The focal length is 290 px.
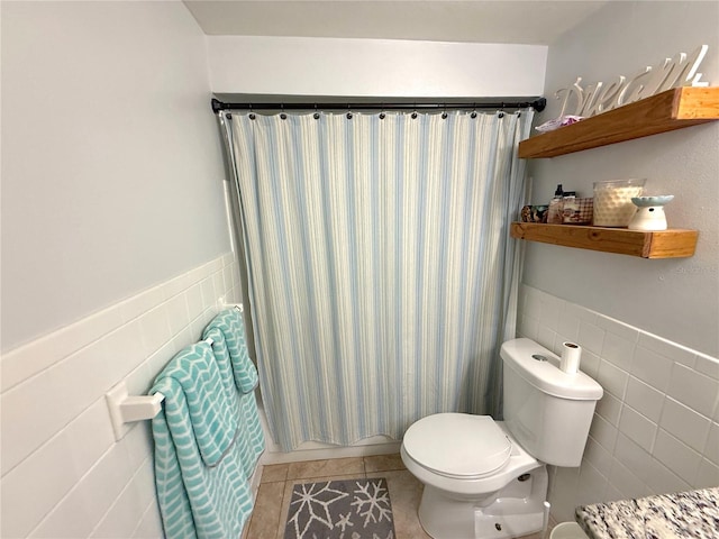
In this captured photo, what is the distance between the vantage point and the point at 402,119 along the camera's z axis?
1.33 metres

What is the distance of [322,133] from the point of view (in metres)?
1.32

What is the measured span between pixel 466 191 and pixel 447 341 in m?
0.78

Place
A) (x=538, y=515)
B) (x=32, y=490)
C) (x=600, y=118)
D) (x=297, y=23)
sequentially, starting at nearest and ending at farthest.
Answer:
(x=32, y=490) → (x=600, y=118) → (x=297, y=23) → (x=538, y=515)

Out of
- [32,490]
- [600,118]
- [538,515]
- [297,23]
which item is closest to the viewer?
[32,490]

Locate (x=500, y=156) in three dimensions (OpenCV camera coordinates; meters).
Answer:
(0.67, -0.53, 1.39)

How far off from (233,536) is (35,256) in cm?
93

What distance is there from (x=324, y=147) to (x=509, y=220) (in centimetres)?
96

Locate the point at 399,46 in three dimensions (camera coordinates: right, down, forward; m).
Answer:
(0.17, -0.97, 1.28)

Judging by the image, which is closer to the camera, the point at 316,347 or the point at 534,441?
the point at 534,441

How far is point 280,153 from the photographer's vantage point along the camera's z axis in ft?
4.32

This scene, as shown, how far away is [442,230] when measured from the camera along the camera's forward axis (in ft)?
4.77

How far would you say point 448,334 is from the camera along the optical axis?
1568mm

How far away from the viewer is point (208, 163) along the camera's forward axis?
1.19m

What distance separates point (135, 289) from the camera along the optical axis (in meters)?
0.70

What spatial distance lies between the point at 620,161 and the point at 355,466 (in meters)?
1.90

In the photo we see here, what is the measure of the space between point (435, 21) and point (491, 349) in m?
1.54

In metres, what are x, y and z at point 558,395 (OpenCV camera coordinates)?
(0.73, 0.46, 1.08)

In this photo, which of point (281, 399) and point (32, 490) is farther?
point (281, 399)

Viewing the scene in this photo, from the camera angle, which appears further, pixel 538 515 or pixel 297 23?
pixel 538 515

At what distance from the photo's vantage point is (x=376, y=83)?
4.29ft

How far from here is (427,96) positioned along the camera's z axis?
134 centimetres

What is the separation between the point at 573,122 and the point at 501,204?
454 millimetres
